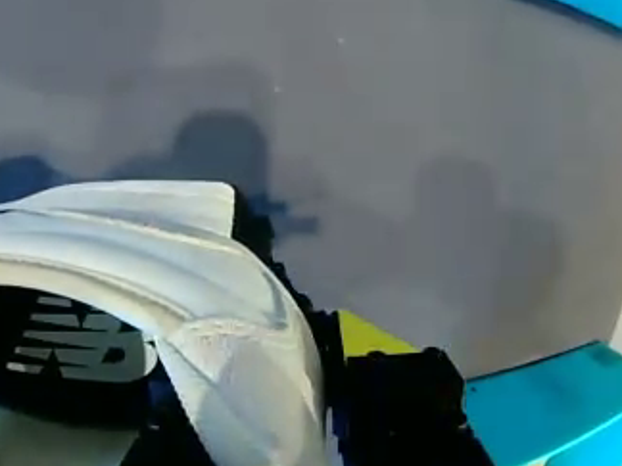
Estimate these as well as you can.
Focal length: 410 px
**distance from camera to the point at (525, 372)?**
40.2 cm.

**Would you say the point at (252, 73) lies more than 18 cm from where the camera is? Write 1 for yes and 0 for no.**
1

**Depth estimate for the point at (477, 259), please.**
35.7 cm.

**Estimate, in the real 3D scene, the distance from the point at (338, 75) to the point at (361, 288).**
17.5 cm.

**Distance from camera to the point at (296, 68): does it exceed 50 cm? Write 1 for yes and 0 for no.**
0

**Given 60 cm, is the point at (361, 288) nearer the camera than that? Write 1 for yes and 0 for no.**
1

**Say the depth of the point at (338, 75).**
28.5 cm.

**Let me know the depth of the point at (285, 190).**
30.3 cm.

